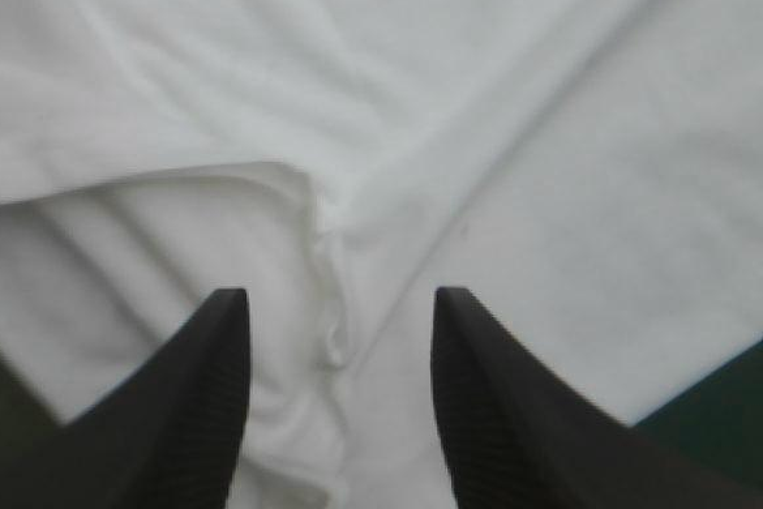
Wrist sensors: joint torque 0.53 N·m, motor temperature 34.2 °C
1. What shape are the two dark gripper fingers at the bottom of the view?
Tapered, narrowing towards the tips
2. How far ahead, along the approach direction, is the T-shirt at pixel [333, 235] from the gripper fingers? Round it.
0.11 metres.
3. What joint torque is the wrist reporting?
0.53 N·m
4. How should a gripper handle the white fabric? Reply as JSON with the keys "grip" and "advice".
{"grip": "gentle pinch", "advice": "Pinch a raised fold or edge and lift slowly so the cloth doesn't snag or stretch."}
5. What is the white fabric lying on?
A dark surface
